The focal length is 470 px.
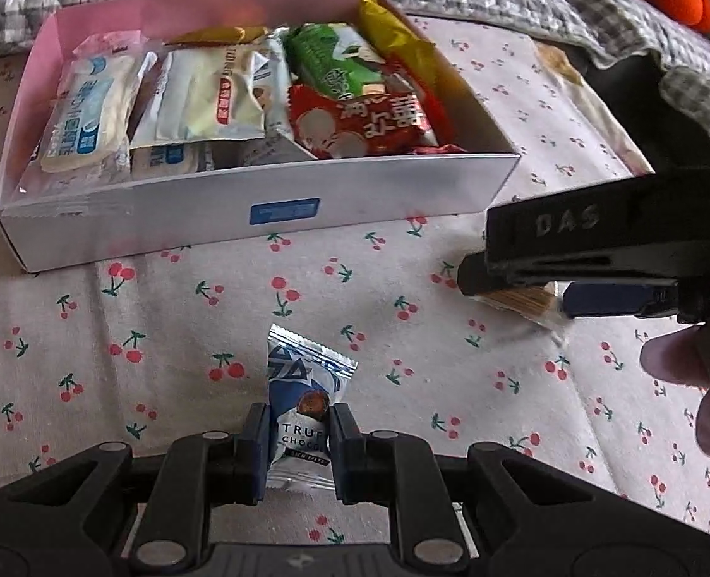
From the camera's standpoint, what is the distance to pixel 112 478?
0.243ft

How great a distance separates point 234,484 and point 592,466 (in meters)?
0.175

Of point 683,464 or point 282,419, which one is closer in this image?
point 282,419

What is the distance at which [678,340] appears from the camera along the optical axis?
12.9cm

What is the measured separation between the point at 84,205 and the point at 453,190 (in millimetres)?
173

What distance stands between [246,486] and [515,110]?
33.9cm

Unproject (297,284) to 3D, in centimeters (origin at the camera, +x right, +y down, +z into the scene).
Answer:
(-2.5, -0.2, 20.5)

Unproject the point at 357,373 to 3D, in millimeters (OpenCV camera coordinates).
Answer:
(1, 34, 189)

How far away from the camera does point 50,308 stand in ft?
0.574

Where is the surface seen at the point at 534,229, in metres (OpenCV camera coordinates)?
(0.050, -0.016, 0.122)

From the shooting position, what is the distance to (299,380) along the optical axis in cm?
14.6

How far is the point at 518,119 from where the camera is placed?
32.9 centimetres

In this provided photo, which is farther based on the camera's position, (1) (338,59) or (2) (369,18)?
(2) (369,18)

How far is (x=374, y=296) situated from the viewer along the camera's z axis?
0.212 metres

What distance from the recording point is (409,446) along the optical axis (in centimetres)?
9.7

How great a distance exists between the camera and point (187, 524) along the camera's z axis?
2.50 inches

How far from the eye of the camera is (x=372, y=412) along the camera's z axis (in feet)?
0.594

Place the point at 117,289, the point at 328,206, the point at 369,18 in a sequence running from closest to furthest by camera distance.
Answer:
the point at 117,289
the point at 328,206
the point at 369,18

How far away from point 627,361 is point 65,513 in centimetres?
26.2

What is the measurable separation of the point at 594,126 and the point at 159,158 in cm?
36.2

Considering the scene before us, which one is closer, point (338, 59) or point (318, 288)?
point (318, 288)

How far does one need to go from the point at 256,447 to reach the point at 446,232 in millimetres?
172

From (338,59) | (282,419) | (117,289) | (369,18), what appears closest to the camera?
(282,419)
